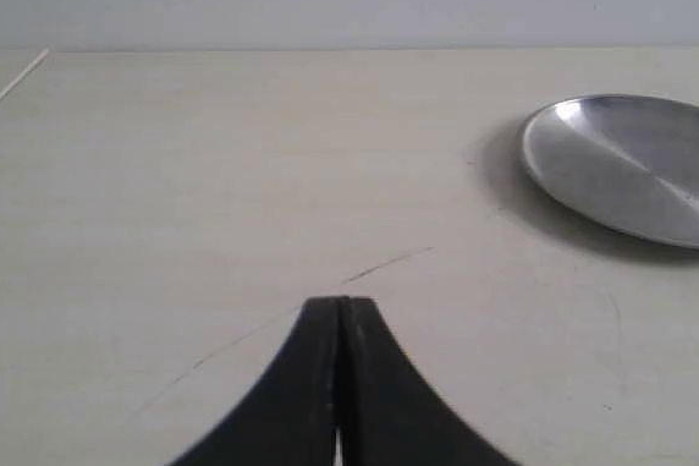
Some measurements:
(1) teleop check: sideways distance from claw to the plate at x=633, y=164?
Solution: 22.9 cm to the right
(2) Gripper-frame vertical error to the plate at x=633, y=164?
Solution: 8.2 cm down
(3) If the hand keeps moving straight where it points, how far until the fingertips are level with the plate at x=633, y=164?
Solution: roughly 34.7 cm
